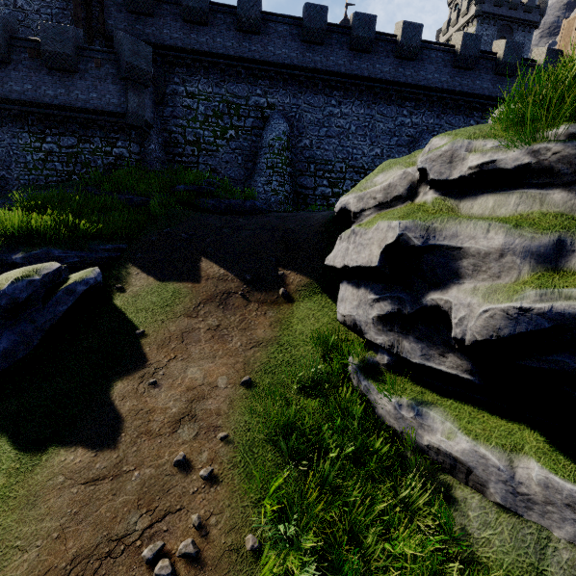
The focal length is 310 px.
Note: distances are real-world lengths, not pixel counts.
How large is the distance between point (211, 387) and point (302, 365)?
7.78 feet

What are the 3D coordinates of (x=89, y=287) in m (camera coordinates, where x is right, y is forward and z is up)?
(-5.07, 7.88, 0.00)

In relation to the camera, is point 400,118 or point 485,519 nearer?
point 485,519

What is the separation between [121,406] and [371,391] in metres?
5.08

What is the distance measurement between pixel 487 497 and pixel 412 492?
1.18 metres

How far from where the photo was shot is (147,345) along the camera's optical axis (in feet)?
25.3

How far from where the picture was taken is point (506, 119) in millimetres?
4851

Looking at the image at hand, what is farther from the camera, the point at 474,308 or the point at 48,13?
the point at 48,13

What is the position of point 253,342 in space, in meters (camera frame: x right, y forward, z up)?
(-0.95, 8.49, -1.52)

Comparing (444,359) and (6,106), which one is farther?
(6,106)

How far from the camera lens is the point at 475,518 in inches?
187

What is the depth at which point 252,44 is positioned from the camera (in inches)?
738

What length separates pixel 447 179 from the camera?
5.48 metres

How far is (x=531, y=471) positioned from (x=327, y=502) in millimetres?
3030

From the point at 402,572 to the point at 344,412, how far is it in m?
3.01

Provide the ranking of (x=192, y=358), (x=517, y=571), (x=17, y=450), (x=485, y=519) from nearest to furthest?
(x=517, y=571) → (x=485, y=519) → (x=17, y=450) → (x=192, y=358)

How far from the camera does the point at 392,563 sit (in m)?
4.36

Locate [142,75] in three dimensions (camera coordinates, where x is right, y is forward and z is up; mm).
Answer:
(-7501, 16095, 10880)

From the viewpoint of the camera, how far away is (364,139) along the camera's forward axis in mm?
21148

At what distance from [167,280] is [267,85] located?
1601 centimetres

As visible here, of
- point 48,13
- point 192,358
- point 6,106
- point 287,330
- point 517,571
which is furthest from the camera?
point 48,13

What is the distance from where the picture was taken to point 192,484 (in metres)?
5.05

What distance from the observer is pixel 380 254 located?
18.4 ft
